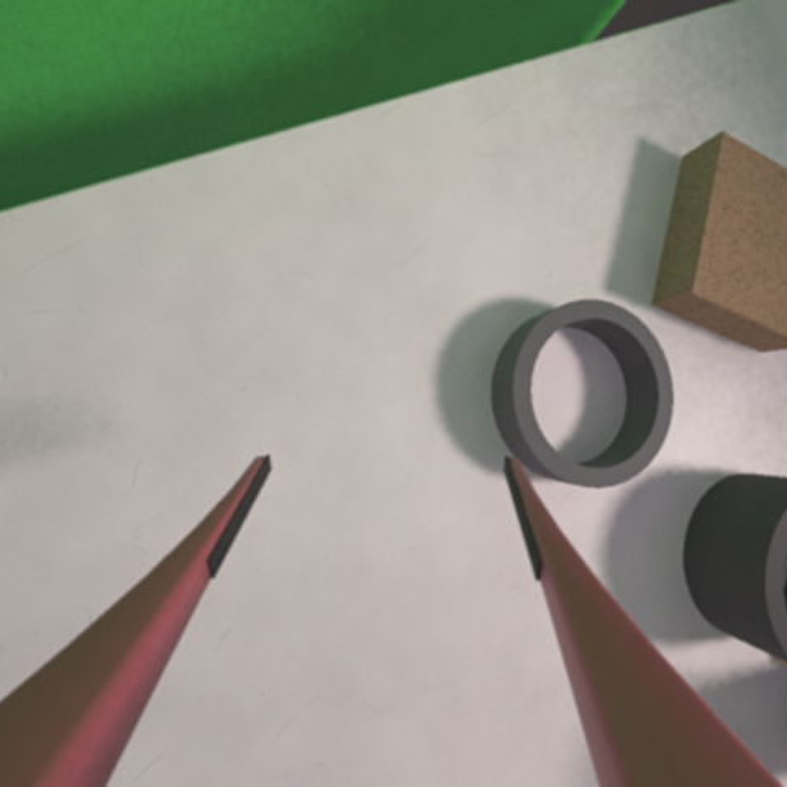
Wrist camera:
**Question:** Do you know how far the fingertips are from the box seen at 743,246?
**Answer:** 253 millimeters

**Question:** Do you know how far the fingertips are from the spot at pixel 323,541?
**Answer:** 98 millimeters

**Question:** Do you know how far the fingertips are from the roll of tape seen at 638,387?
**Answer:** 182 millimeters

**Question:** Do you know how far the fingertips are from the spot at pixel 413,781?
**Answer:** 184 millimeters

